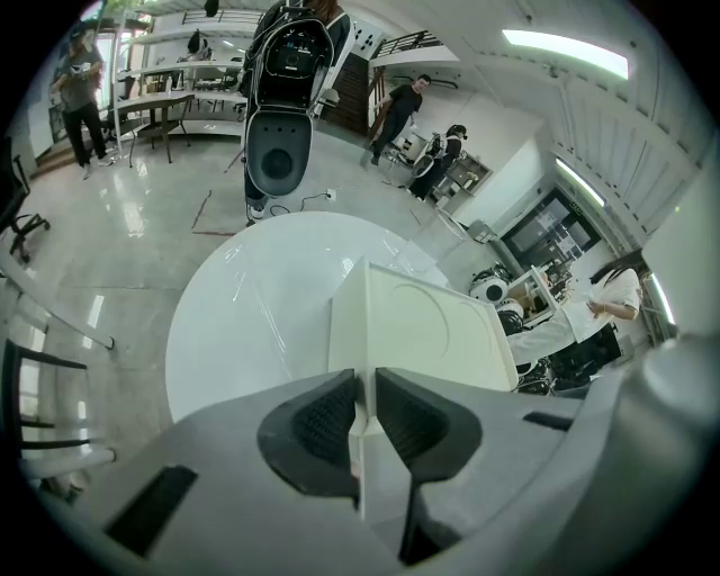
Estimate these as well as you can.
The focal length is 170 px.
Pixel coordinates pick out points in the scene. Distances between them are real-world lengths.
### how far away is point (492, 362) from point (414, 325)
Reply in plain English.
14.1 cm

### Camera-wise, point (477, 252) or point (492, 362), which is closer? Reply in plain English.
Point (492, 362) is in front.

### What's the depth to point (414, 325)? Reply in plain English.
Approximately 15.5 cm.

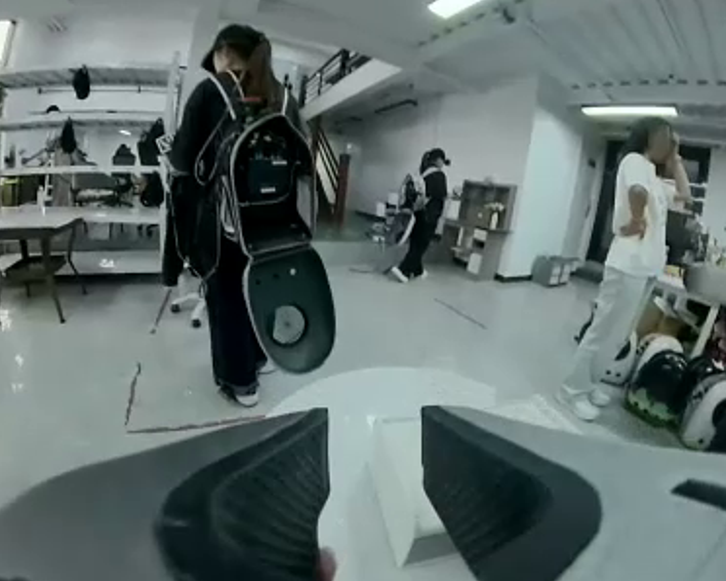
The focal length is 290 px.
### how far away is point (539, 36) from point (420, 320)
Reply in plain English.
309.1 cm

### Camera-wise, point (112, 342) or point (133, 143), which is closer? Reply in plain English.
Point (112, 342) is in front.

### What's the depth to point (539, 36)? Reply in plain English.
Approximately 205.6 cm.

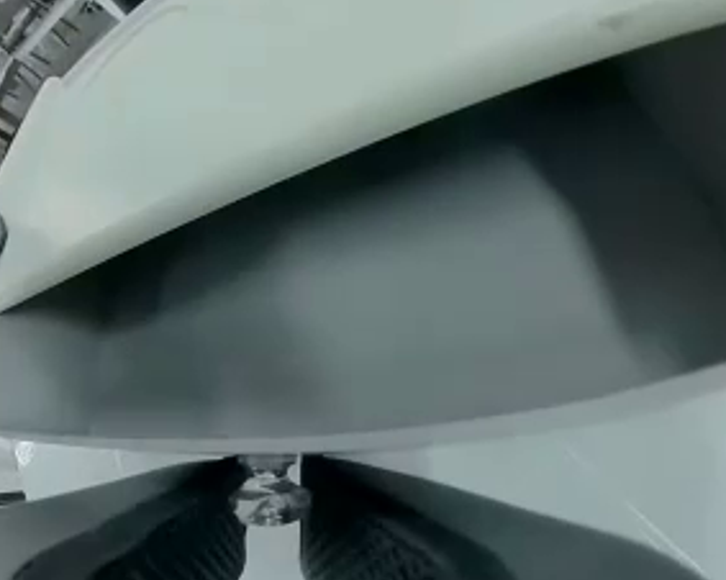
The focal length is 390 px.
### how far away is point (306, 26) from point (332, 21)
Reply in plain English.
0.7 cm

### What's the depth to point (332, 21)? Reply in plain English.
Approximately 7.5 cm.

